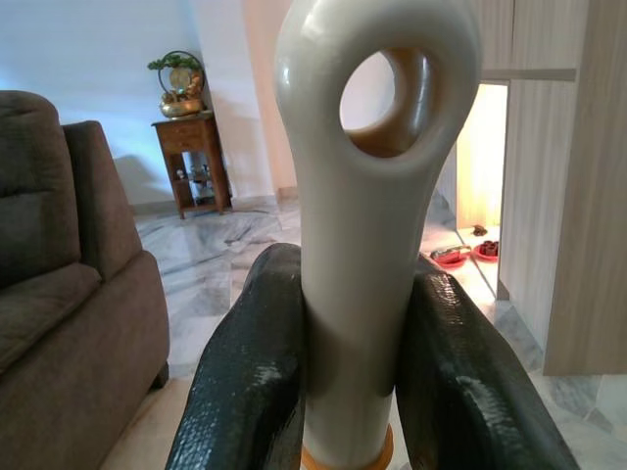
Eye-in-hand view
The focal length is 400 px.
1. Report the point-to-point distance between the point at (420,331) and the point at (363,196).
2.5 centimeters
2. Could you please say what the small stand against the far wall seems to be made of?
The small stand seems to be made of brown wood.
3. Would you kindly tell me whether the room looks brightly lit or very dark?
Brightly lit
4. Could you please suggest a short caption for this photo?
Gripper holding an object in a living room
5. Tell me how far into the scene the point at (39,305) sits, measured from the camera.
79.3 centimeters
